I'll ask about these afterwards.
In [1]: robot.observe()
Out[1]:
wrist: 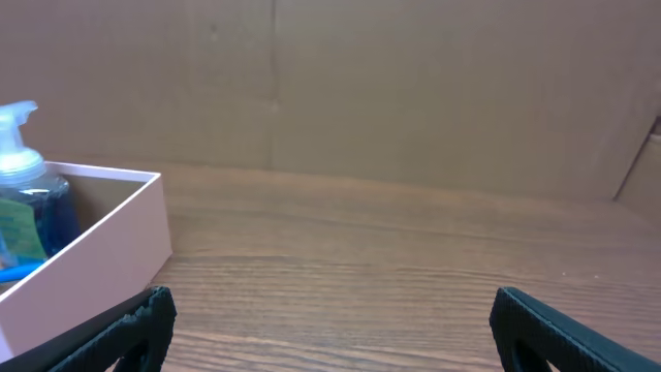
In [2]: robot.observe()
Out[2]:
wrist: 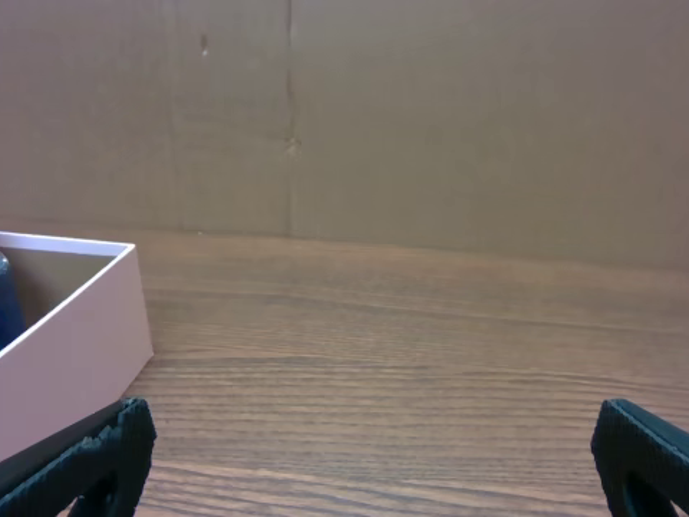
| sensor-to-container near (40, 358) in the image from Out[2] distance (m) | 0.264 |
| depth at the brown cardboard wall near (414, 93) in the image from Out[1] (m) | 0.566 |
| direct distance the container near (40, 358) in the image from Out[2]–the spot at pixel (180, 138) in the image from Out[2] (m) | 0.389 |
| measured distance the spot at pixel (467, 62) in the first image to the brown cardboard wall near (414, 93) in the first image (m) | 0.094 |
